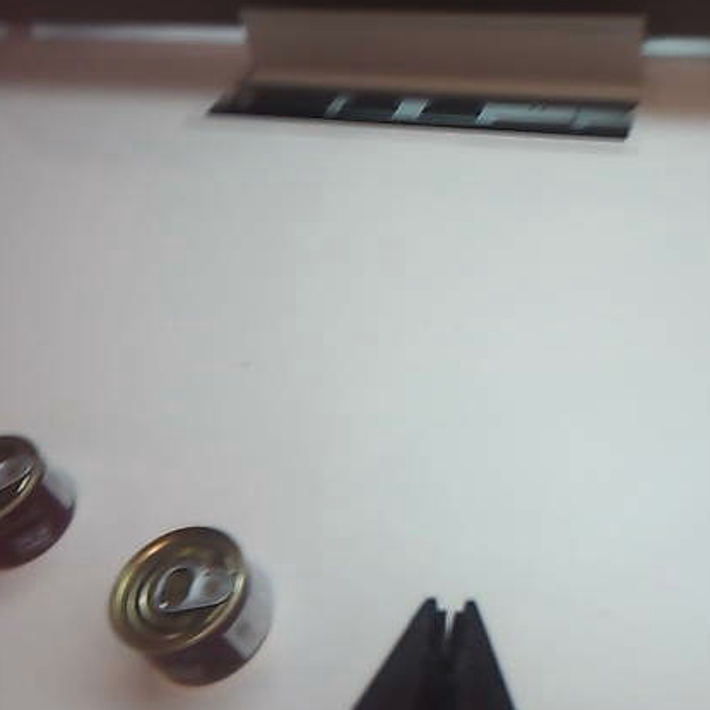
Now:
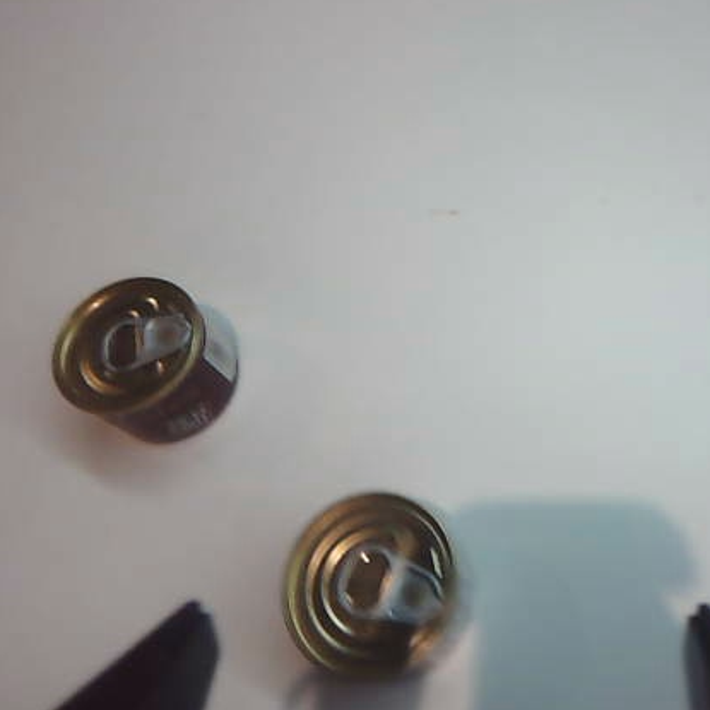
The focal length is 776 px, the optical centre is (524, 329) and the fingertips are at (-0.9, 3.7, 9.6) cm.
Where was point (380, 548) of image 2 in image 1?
[187, 565]
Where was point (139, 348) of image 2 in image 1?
out of view
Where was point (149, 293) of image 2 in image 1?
[4, 448]
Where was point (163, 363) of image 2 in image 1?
[9, 490]
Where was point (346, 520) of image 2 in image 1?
[161, 552]
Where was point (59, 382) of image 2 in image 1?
out of view
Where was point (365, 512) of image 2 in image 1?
[175, 544]
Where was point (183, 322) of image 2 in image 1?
[27, 459]
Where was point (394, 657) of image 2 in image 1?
[194, 633]
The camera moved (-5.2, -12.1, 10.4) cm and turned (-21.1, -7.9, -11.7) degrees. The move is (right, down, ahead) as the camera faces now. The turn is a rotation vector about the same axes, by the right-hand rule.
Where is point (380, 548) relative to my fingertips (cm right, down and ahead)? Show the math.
Same point in image 1: (187, 565)
Lens distortion: small
Without the rotation = (187, 565) rotated by (21.1, 7.9, 11.7) degrees = (306, 213)
Shift in y = 213 − 548 = -335 px
Pixels from centre = 213 − 329 = -116 px
Depth = (focal length × move down − pixels from centre × move ahead) ÷ shift = (776 × (-12.1) − (-116) × 10.4) ÷ (-335) = (-9389.6 − (-1206.4)) ÷ (-335) = -8183.2 ÷ (-335) = 24.4 cm
Right of the camera = (x − centre x) × depth ÷ focal length = (380 − 524) × 24.4 ÷ 776 = -4.5 cm
Down from the camera = (y − centre y) × depth ÷ focal length = (548 − 329) × 24.4 ÷ 776 = 6.9 cm
Offset = (right, down, depth) − fingertips = (-4.5, 6.9, 24.4) − (-0.9, 3.7, 9.6) = (-3.6, 3.2, 14.8) cm
Between the fingers? no
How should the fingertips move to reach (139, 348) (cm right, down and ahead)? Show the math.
Same point in image 1: out of view, so can't triangulate
Depth ≈ 28.2 cm
Right of the camera = (x − centre x) × depth ÷ focal length = (139 − 524) × 28.2 ÷ 776 = -14.0 cm
Down from the camera = (y − centre y) × depth ÷ focal length = (348 − 329) × 28.2 ÷ 776 = 0.7 cm
Offset = (right, down, depth) − fingertips = (-14.0, 0.7, 28.2) − (-0.9, 3.7, 9.6) = (-13.1, -3.0, 18.6) cm
Between the fingers? no
